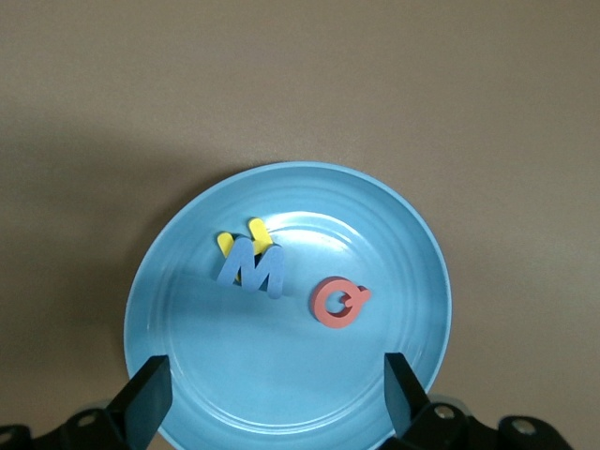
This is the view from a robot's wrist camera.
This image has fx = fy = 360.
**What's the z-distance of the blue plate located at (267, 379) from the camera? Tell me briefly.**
About 233 millimetres from the camera.

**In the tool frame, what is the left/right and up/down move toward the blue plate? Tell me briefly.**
Roughly 11 millimetres to the left and 47 millimetres down.

